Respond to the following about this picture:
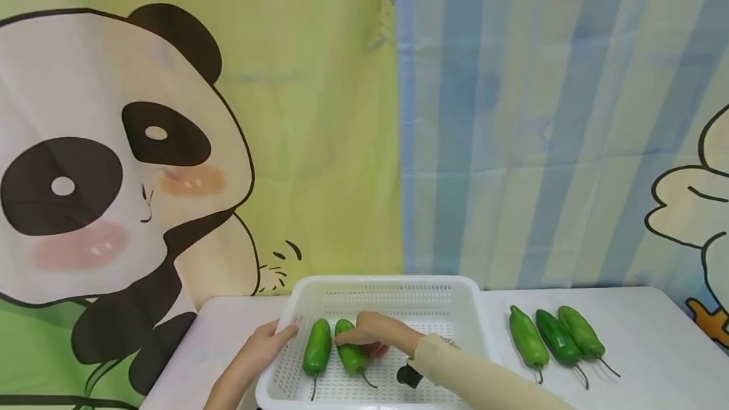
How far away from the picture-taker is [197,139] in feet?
1.886

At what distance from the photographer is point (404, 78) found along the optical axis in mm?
487

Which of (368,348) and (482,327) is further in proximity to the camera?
(368,348)

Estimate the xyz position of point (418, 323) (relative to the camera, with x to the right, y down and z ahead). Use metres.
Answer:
(0.109, 0.262, 0.667)

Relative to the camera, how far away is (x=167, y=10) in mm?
464

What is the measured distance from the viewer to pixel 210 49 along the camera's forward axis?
0.486m

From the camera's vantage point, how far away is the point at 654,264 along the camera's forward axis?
677mm

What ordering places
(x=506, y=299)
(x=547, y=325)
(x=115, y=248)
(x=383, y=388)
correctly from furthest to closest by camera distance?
(x=506, y=299) → (x=547, y=325) → (x=383, y=388) → (x=115, y=248)

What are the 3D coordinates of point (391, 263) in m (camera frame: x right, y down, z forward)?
(0.057, 0.136, 0.703)

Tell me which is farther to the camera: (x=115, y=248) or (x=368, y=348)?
(x=368, y=348)

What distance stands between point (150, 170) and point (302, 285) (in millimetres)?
343

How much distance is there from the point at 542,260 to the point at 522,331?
0.560ft

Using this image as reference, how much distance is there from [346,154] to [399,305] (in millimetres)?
350

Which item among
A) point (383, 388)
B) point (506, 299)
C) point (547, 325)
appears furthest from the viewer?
point (506, 299)

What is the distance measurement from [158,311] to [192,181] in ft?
0.828

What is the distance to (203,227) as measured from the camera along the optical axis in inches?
26.19

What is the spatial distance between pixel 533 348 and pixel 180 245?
2.249ft

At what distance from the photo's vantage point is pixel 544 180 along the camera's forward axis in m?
0.573

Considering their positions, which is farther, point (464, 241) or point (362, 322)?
point (464, 241)

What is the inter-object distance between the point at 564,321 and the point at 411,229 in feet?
1.147

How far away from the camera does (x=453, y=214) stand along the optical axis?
0.606m

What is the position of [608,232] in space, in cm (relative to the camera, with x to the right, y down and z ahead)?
(49.4, 6.1, 65.7)

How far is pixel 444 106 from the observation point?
19.56 inches
